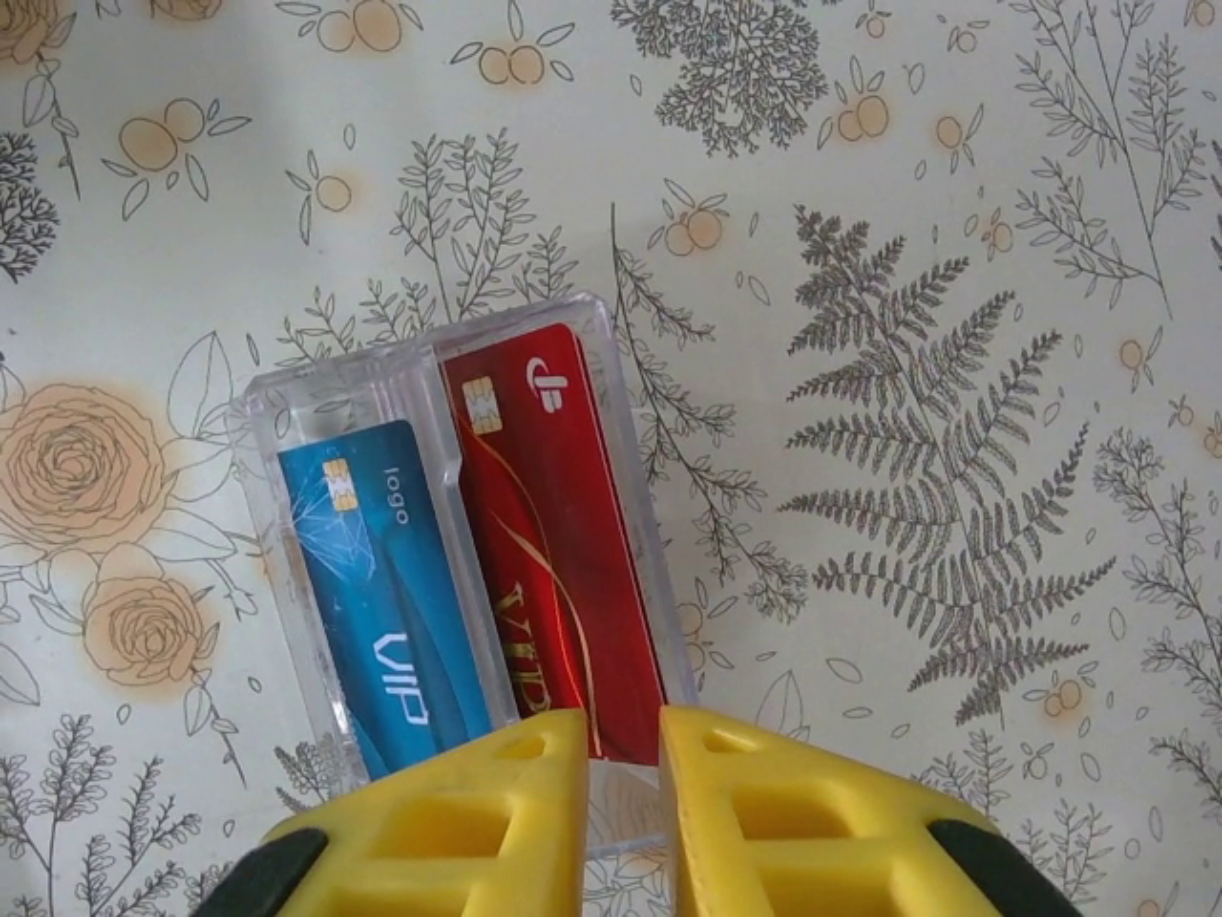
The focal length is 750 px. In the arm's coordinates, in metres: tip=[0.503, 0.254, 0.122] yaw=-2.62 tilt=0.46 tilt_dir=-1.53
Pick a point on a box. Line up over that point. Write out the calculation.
Box: pixel (640, 554)
Spot straight below the gripper: (558, 629)
Offset right in the picture ~ 0.013 m
Offset up in the picture ~ 0.016 m
Picture right, in the arm's axes = (cos(yaw), sin(yaw)) = (cos(-2.62), sin(-2.62)) = (-0.867, -0.498)
Picture up, in the arm's axes = (-sin(yaw), cos(yaw)) = (0.498, -0.867)
Move = offset right * picture right + offset up * picture up = 0.013 * (-0.867, -0.498) + 0.016 * (0.498, -0.867) = (-0.003, -0.020) m
Goal = tip + move = (0.503, 0.254) + (-0.003, -0.020) = (0.500, 0.234) m
Length of the move = sqrt((-0.003)**2 + (-0.020)**2) = 0.02022 m
Lined up before moving (within 0.02 m)? 0.02022 >= 0.02, so no
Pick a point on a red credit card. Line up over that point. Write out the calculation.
Red credit card: pixel (545, 535)
Spot straight below the gripper: (558, 629)
Offset right in the picture ~ -0.003 m
Offset up in the picture ~ 0.019 m
Picture right, in the arm's axes = (cos(yaw), sin(yaw)) = (cos(-2.62), sin(-2.62)) = (-0.867, -0.498)
Picture up, in the arm's axes = (-sin(yaw), cos(yaw)) = (0.498, -0.867)
Move = offset right * picture right + offset up * picture up = -0.003 * (-0.867, -0.498) + 0.019 * (0.498, -0.867) = (0.012, -0.015) m
Goal = tip + move = (0.503, 0.254) + (0.012, -0.015) = (0.515, 0.239) m
Length of the move = sqrt(0.012**2 + (-0.015)**2) = 0.019 m
Lined up before moving (within 0.02 m)? 0.019 < 0.02, so yes
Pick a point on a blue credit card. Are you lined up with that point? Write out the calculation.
Blue credit card: pixel (382, 593)
Spot straight below the gripper: (558, 629)
Offset right in the picture ~ -0.035 m
Offset up in the picture ~ 0.006 m
Picture right, in the arm's axes = (cos(yaw), sin(yaw)) = (cos(-2.62), sin(-2.62)) = (-0.867, -0.498)
Picture up, in the arm's axes = (-sin(yaw), cos(yaw)) = (0.498, -0.867)
Move = offset right * picture right + offset up * picture up = -0.035 * (-0.867, -0.498) + 0.006 * (0.498, -0.867) = (0.033, 0.012) m
Goal = tip + move = (0.503, 0.254) + (0.033, 0.012) = (0.536, 0.266) m
Length of the move = sqrt(0.033**2 + 0.012**2) = 0.035 m
Lined up (within 0.02 m)? 0.035 >= 0.02, so no
